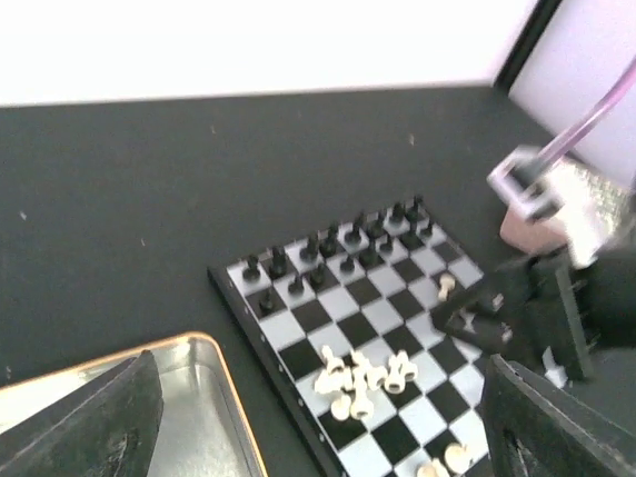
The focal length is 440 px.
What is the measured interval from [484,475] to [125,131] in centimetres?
54.0

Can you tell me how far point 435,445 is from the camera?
35.4 cm

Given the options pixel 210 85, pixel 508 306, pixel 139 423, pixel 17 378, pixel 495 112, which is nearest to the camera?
pixel 139 423

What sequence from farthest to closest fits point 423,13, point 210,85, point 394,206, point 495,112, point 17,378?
1. point 495,112
2. point 423,13
3. point 210,85
4. point 394,206
5. point 17,378

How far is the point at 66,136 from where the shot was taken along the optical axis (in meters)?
0.524

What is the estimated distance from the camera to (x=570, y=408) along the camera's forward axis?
0.222 ft

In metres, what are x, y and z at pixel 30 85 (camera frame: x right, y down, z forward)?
(-0.377, -0.201, 0.566)

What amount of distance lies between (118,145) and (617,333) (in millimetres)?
532

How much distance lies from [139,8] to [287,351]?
470mm

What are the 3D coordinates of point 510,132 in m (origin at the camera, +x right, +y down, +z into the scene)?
(0.337, -0.185, 0.752)

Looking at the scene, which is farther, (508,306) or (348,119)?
(348,119)

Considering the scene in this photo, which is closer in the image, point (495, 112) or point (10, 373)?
point (10, 373)

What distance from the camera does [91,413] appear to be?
69 mm

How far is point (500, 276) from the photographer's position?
0.827ft

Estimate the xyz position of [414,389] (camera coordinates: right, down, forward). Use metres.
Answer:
(0.084, 0.132, 0.382)

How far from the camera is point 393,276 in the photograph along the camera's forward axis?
461mm

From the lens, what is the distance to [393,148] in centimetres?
64.5

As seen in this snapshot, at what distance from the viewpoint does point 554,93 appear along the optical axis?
829 millimetres

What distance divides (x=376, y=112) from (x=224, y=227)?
35.4cm

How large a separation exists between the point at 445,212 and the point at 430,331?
201 mm

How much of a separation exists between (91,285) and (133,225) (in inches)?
3.18

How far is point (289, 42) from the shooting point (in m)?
0.668

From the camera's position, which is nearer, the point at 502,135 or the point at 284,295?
the point at 284,295
